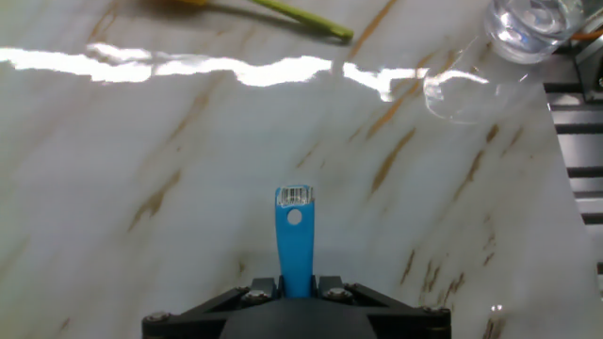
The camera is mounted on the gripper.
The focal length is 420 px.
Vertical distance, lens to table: 31.4 cm.
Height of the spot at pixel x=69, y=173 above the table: 0.0 cm.
